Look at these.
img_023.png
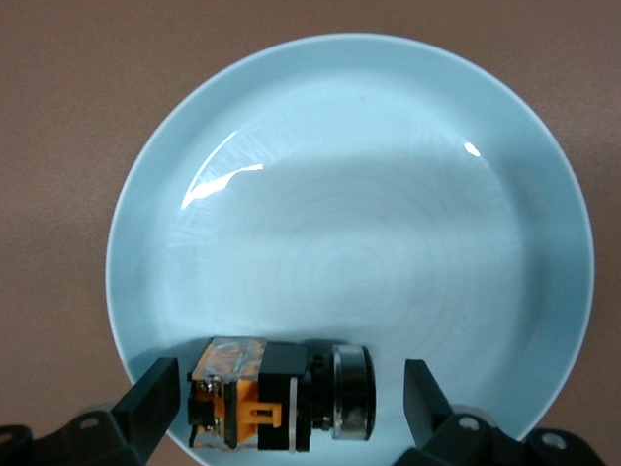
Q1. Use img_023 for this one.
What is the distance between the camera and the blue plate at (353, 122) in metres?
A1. 0.150 m.

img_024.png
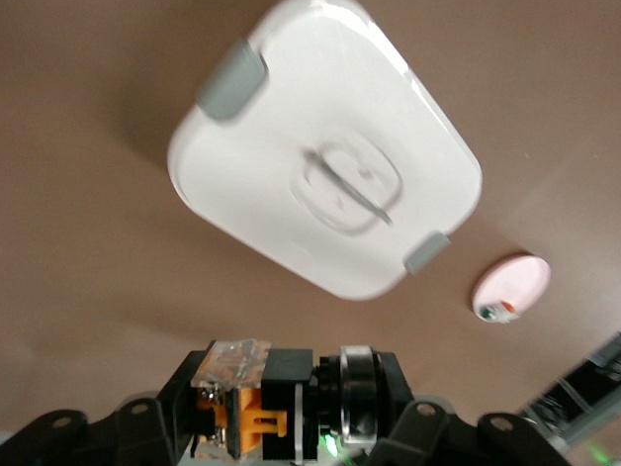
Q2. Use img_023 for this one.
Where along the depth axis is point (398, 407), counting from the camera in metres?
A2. 0.164 m.

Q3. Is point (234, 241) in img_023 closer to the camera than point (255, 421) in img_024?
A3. No.

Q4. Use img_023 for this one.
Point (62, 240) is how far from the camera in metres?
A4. 0.162 m.

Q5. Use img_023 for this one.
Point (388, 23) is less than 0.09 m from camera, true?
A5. No.

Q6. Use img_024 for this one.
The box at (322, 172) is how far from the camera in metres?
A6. 0.385 m.

